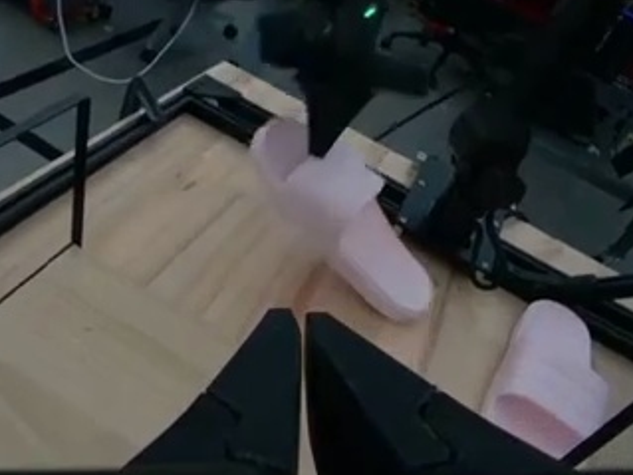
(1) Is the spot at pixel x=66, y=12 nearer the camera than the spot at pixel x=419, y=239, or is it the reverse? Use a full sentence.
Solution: From the camera's viewpoint, the closer of the spot at pixel x=66, y=12 and the spot at pixel x=419, y=239 is the spot at pixel x=419, y=239.
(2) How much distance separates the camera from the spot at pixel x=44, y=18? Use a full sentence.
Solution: Relative to the camera, the spot at pixel x=44, y=18 sits at a depth of 2.71 m.
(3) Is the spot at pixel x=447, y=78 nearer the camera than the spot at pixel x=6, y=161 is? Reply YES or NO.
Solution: NO
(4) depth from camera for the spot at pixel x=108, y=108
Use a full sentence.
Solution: The spot at pixel x=108, y=108 sits 2.42 m from the camera.
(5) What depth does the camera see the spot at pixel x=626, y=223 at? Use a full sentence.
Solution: Seen from the camera, the spot at pixel x=626, y=223 lies at a depth of 2.60 m.
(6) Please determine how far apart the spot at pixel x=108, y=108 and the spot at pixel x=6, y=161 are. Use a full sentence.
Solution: Measured in 3D, the distance from the spot at pixel x=108, y=108 to the spot at pixel x=6, y=161 is 0.56 m.
